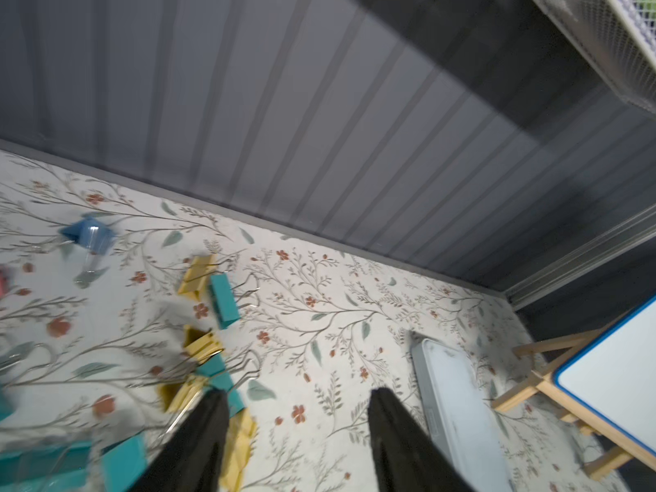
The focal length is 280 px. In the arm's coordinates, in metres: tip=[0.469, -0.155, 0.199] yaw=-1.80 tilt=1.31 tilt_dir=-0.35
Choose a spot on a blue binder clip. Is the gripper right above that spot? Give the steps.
Blue binder clip: at (225, 303)
Spot straight below the gripper: (192, 486)
Gap right in the image ≈ -0.008 m (measured parallel to the ground, though from here the point appears right of the landing spot)
Gap up in the image ≈ 0.135 m
Image right, in the arm's axes = (cos(yaw), sin(yaw)) = (cos(-1.80), sin(-1.80)) = (-0.227, -0.974)
Image up, in the arm's axes = (-sin(yaw), cos(yaw)) = (0.974, -0.227)
Move = gap right · image right + gap up · image up = -0.008 · (-0.227, -0.974) + 0.135 · (0.974, -0.227) = (0.133, -0.023) m
Target = tip + move = (0.469, -0.155) + (0.133, -0.023) = (0.602, -0.178) m
Distance to move = √(0.133² + (-0.023)²) = 0.135 m
Lined up (within 0.02 m)? 0.135 ≥ 0.02, so no
